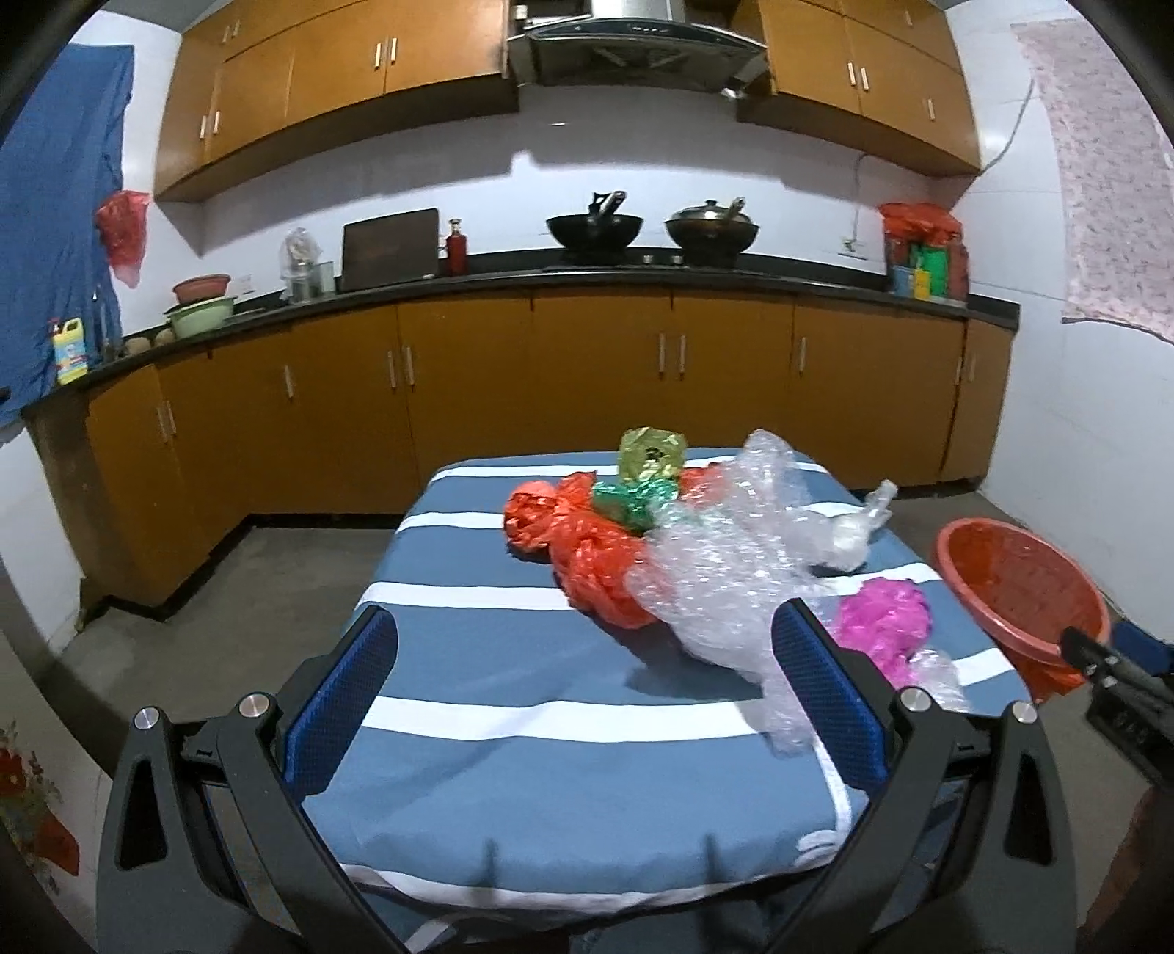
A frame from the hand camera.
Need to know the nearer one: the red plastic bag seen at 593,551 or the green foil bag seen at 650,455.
the red plastic bag
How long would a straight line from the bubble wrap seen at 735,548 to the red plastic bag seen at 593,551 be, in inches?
5.0 in
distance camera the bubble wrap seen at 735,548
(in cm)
24.9 cm
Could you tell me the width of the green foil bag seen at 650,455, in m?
0.061 m
